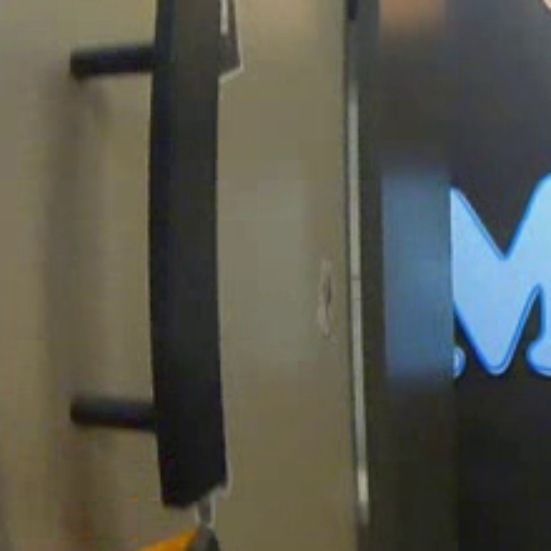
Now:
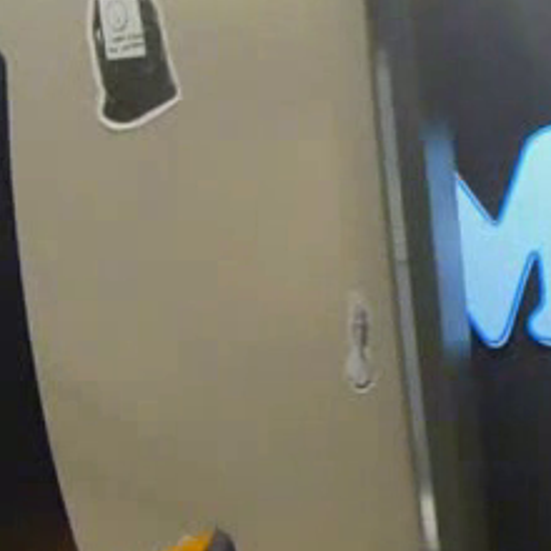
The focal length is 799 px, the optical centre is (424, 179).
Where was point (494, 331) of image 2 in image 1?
[494, 359]
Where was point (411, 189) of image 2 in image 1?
[369, 195]
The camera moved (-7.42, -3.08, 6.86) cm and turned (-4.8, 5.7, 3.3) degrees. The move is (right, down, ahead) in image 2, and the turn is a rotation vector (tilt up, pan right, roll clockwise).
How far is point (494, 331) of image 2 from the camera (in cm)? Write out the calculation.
Match in image 1: (494, 359)
Lens distortion: too large to triangulate
Estimated depth: about 83.5 cm
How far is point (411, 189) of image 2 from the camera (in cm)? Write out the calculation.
Match in image 1: (369, 195)
Lens distortion: small
Without the rotation = (369, 195) rotated by (4.8, -5.7, -3.3) degrees = (287, 133)
Shift in x = 287 - 411 = -124 px
Pixels from centre = 287 - 424 = -137 px
Depth = (focal length * move right - pixels from centre * move ahead) / shift = (799 * (-7.42) - (-137) * 6.86) / (-124) = (-5928.58 - (-939.82)) / (-124) = -4988.76 / (-124) = 40.2 cm
